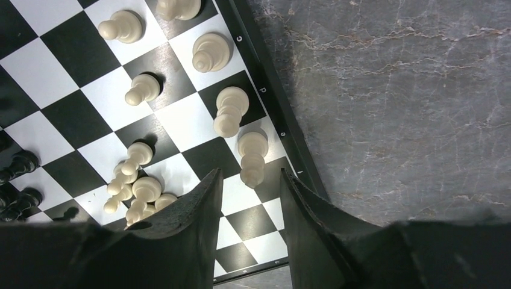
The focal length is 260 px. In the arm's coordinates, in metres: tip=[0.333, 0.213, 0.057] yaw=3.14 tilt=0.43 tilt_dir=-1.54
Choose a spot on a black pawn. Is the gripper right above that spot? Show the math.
Black pawn: pixel (25, 164)
Spot straight below the gripper: (250, 175)
Offset right in the picture ≈ -0.151 m
Offset up in the picture ≈ -0.004 m
Picture right, in the arm's axes = (cos(yaw), sin(yaw)) = (cos(3.14), sin(3.14)) = (-1.000, 0.002)
Picture up, in the arm's axes = (-sin(yaw), cos(yaw)) = (-0.002, -1.000)
Move = offset right · picture right + offset up · picture up = -0.151 · (-1.000, 0.002) + (-0.004) · (-0.002, -1.000) = (0.151, 0.004) m
Target = tip + move = (0.333, 0.213) + (0.151, 0.004) = (0.484, 0.217) m
Distance to move = √(0.151² + 0.004²) = 0.151 m
Lined up (within 0.02 m)? 0.151 ≥ 0.02, so no
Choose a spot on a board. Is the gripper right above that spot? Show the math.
Board: pixel (70, 120)
Spot straight below the gripper: (250, 175)
Offset right in the picture ≈ -0.116 m
Offset up in the picture ≈ 0.024 m
Picture right, in the arm's axes = (cos(yaw), sin(yaw)) = (cos(3.14), sin(3.14)) = (-1.000, 0.002)
Picture up, in the arm's axes = (-sin(yaw), cos(yaw)) = (-0.002, -1.000)
Move = offset right · picture right + offset up · picture up = -0.116 · (-1.000, 0.002) + 0.024 · (-0.002, -1.000) = (0.116, -0.024) m
Target = tip + move = (0.333, 0.213) + (0.116, -0.024) = (0.449, 0.189) m
Distance to move = √(0.116² + (-0.024)²) = 0.118 m
Lined up (within 0.02 m)? 0.118 ≥ 0.02, so no
